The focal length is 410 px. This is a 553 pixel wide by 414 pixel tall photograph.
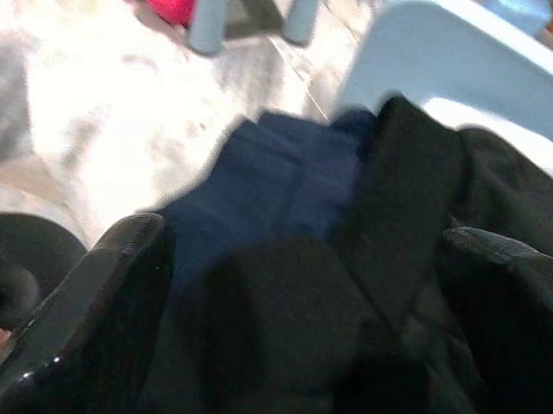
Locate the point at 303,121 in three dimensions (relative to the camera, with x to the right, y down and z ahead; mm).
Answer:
(16, -51, 250)

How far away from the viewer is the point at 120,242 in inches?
3.14

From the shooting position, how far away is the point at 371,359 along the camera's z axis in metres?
0.112

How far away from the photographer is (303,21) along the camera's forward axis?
104.3cm

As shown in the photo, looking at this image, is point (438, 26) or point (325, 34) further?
point (325, 34)

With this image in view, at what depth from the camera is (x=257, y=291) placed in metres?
0.142

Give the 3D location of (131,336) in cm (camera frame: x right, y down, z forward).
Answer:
(-2.5, 2.2, 7.1)

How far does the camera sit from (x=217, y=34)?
0.983 m

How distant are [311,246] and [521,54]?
20.6cm

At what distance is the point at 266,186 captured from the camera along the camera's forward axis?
0.656ft

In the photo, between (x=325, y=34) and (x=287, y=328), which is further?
(x=325, y=34)

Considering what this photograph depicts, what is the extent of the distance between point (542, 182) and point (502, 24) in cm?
12.1

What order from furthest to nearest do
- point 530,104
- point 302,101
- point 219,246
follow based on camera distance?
point 302,101 > point 530,104 > point 219,246

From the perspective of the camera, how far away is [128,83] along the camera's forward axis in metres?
0.928

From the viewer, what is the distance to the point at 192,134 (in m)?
0.918

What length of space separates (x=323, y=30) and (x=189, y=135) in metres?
0.531

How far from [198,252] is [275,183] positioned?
50mm

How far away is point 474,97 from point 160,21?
926 mm

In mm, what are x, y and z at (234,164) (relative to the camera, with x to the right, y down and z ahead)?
(-22, -22, 214)

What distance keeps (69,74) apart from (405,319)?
0.952m

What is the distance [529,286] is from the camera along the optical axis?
2.75 inches

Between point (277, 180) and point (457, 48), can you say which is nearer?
point (277, 180)

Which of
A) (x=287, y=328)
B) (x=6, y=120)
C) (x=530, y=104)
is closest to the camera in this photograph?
(x=287, y=328)
